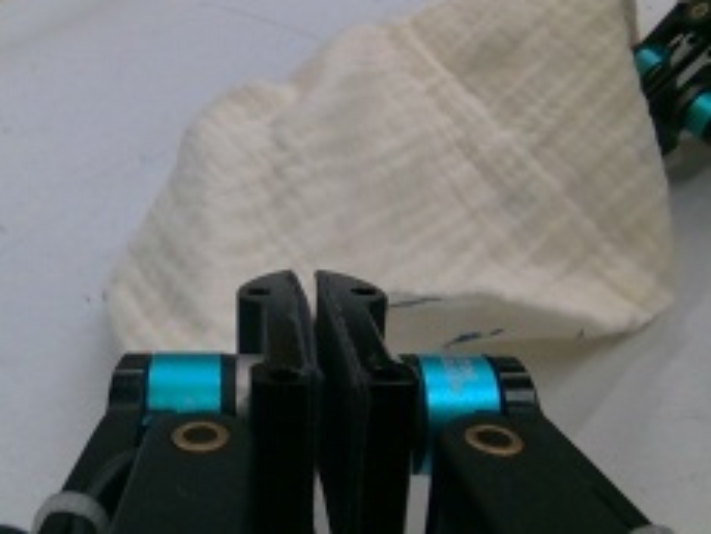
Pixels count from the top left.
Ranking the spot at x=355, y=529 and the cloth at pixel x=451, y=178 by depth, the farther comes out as the cloth at pixel x=451, y=178.
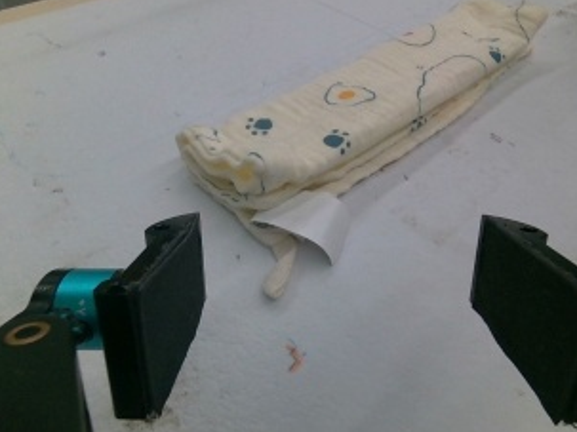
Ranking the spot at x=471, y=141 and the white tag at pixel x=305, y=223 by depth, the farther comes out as the spot at x=471, y=141.
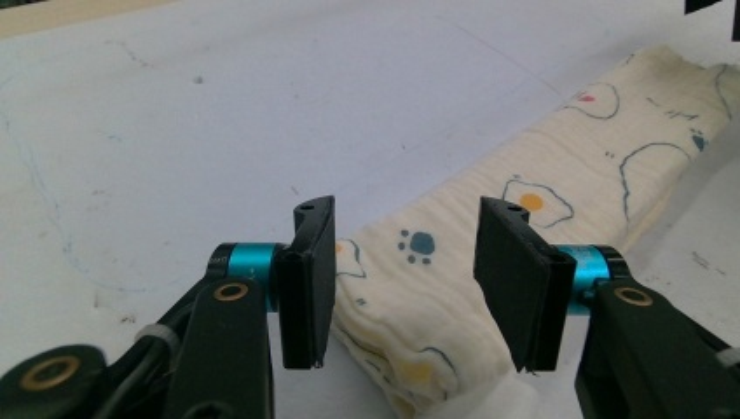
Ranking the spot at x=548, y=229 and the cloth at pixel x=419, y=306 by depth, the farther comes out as the spot at x=548, y=229.
